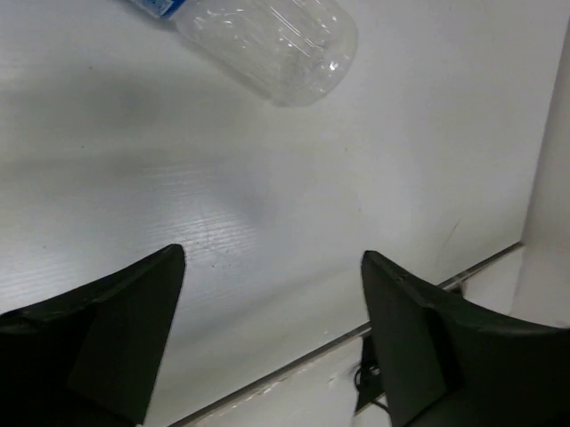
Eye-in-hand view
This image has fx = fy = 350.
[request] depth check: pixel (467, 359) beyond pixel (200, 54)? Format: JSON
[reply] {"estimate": false}
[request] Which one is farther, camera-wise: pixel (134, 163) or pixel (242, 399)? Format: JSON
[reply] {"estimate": "pixel (242, 399)"}
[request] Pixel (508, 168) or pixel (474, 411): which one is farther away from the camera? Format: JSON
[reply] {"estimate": "pixel (508, 168)"}
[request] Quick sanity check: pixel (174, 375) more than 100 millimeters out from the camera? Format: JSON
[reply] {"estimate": true}
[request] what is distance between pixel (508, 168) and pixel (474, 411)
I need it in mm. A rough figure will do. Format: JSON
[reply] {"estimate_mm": 525}
